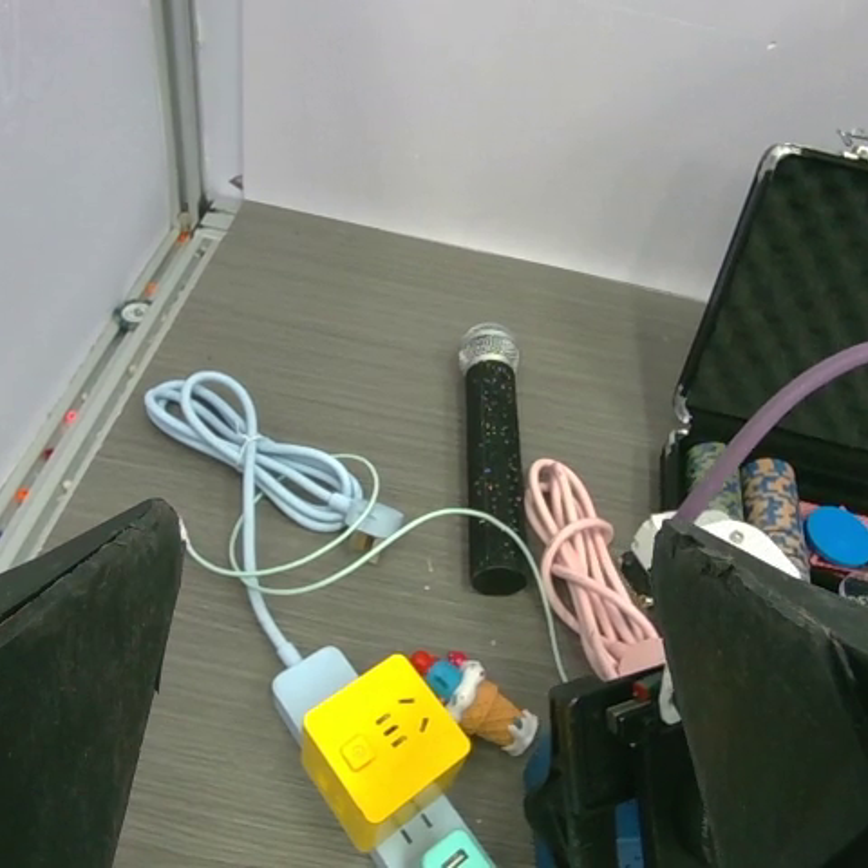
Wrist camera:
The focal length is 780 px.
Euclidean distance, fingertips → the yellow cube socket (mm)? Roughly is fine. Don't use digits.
two hundred forty-two millimetres
